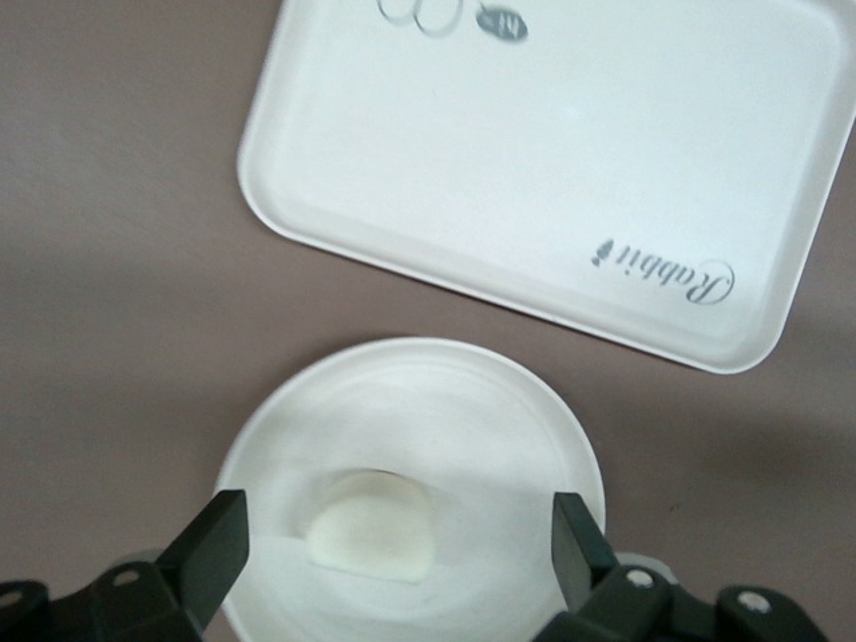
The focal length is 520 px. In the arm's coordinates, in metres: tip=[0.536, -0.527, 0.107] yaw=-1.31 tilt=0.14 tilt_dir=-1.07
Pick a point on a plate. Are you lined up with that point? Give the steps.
Plate: pixel (447, 415)
Spot straight below the gripper: (384, 435)
Offset right in the picture ≈ 0.033 m
Offset up in the picture ≈ 0.010 m
Picture right, in the arm's axes = (cos(yaw), sin(yaw)) = (cos(-1.31), sin(-1.31)) = (0.258, -0.966)
Picture up, in the arm's axes = (-sin(yaw), cos(yaw)) = (0.966, 0.258)
Move = offset right × picture right + offset up × picture up = 0.033 × (0.258, -0.966) + 0.010 × (0.966, 0.258) = (0.018, -0.029) m
Goal = tip + move = (0.536, -0.527) + (0.018, -0.029) = (0.554, -0.556) m
Distance to move = √(0.018² + (-0.029)²) = 0.034 m
Lined up (within 0.02 m)? 0.034 ≥ 0.02, so no
